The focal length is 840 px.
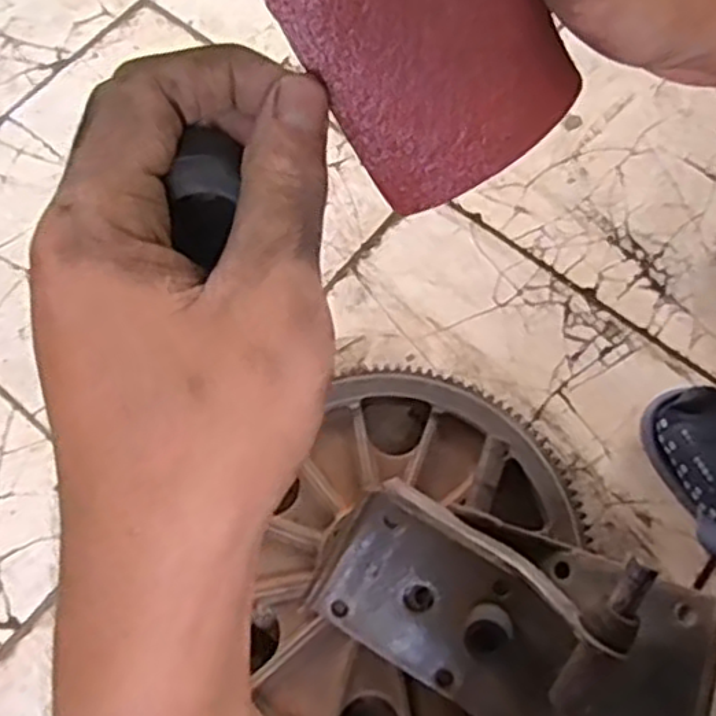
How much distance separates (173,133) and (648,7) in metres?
0.12

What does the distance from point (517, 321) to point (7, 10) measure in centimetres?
66.6

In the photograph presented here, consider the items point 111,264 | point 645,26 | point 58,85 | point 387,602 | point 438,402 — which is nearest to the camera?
point 111,264

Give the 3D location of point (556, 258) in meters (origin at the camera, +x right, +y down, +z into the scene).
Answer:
(0.190, -0.095, 0.787)

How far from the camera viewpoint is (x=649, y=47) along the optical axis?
8.14 inches

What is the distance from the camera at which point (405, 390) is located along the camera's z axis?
70.7cm

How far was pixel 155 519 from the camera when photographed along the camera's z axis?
17.3 cm

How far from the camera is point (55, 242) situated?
0.571 ft

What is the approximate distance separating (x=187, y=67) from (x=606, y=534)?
60.7cm

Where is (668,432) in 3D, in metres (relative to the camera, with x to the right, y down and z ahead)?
(0.255, 0.060, 0.686)

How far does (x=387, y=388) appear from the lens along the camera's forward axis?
707mm

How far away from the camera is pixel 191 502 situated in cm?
17.4

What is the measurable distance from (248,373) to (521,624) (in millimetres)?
481

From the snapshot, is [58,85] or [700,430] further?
[58,85]

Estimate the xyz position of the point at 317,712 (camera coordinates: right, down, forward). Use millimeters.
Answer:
(-29, 259, 657)

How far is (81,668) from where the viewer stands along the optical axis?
18.1cm

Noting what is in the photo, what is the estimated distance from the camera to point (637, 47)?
206 mm

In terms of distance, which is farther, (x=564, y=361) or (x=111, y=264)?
(x=564, y=361)

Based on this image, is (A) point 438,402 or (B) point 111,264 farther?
(A) point 438,402

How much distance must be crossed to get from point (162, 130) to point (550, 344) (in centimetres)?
62.0

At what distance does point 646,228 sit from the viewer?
79.0 centimetres

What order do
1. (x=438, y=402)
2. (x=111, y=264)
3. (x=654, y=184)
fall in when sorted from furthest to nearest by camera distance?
1. (x=654, y=184)
2. (x=438, y=402)
3. (x=111, y=264)

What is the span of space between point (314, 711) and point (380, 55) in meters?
0.57
